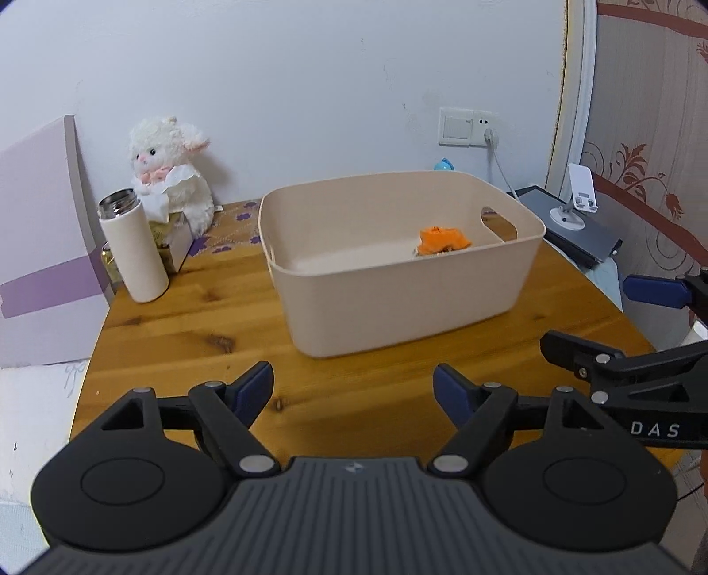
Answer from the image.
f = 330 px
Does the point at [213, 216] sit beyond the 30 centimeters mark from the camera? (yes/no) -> Yes.
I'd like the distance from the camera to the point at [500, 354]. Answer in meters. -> About 0.330 meters.
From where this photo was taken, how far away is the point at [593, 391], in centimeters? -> About 10.4 centimeters.
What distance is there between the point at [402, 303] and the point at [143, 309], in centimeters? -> About 35.3 centimeters.
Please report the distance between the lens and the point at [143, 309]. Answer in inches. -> About 15.4 inches.
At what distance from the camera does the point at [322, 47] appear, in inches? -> About 19.8 inches.
